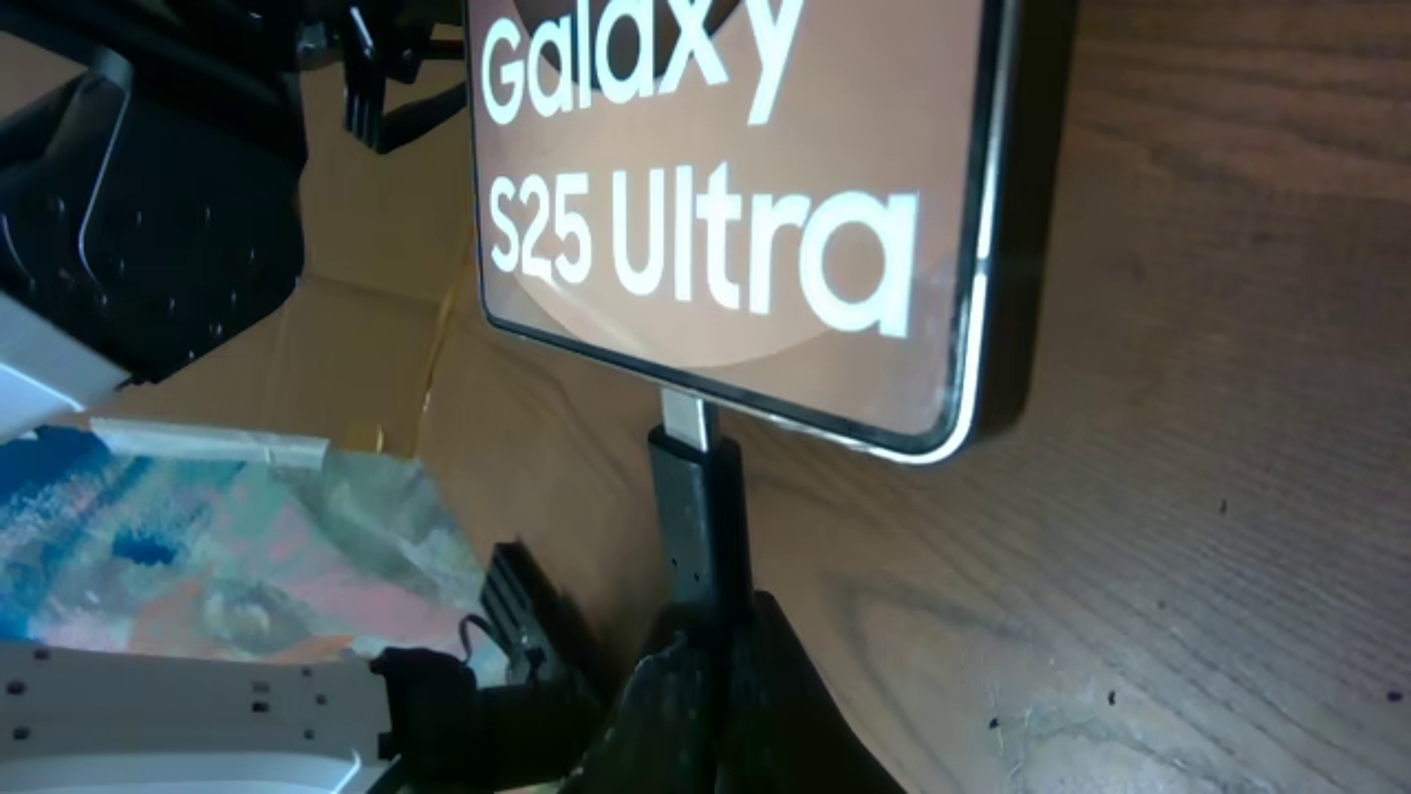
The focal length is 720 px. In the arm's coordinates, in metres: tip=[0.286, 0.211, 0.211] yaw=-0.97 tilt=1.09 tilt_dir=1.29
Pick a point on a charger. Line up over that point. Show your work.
Charger: at (688, 519)
Going straight down, the gripper lands at: (1227, 647)
Gap right in the image ≈ 0.011 m (measured in the arm's xy plane; from this camera angle, the point appears left of the landing spot)
Gap up in the image ≈ 0.016 m
Image right, in the arm's axes = (cos(yaw), sin(yaw)) = (cos(-0.97), sin(-0.97)) = (0.565, -0.825)
Image up, in the arm's axes = (-sin(yaw), cos(yaw)) = (0.825, 0.565)
Move = gap right * image right + gap up * image up = 0.011 * (0.565, -0.825) + 0.016 * (0.825, 0.565) = (0.019, 0.000) m
Target = tip + move = (0.286, 0.211) + (0.019, 0.000) = (0.305, 0.211) m
Length of the move = sqrt(0.019^2 + 0.000^2) = 0.019 m
Already lined up (within 0.02 m)? 0.019 < 0.02, so yes
